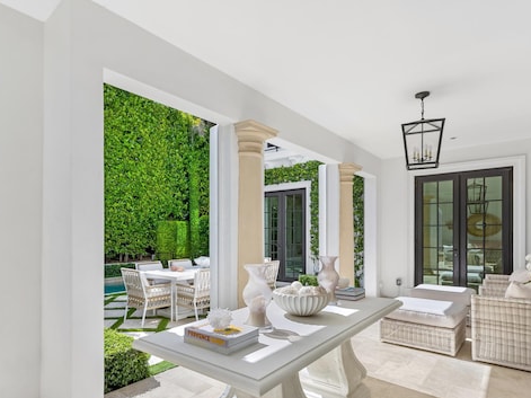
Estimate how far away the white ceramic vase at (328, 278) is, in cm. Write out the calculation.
Endpoints: (333, 255), (331, 301)
Real size ≈ 31.3 cm
Size in the image = √((333 - 331)² + (301 - 255)²) = 46 px
Focal length ≈ 350 px
Depth = focal length × real size / size in the image = 350 × 31.3 / 46 = 238.2 cm
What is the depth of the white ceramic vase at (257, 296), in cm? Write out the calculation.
Endpoints: (257, 263), (257, 327)
Real size ≈ 34.3 cm
Size in the image = 327 - 263 = 64 px
Depth = focal length × real size / size in the image = 350 × 34.3 / 64 = 187.6 cm
